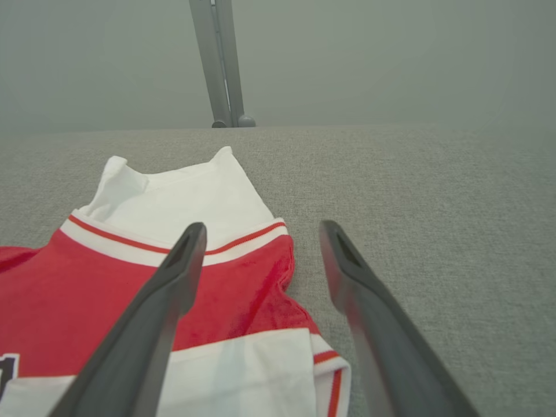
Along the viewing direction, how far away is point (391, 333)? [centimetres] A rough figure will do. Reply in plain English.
Close to 7 cm.

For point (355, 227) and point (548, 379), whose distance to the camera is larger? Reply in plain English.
Point (355, 227), by depth.

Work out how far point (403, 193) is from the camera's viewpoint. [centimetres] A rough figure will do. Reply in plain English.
Looks like 22 cm.

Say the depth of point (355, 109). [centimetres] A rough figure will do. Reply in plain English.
Close to 57 cm.

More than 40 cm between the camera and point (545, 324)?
No

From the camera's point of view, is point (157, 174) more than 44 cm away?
No

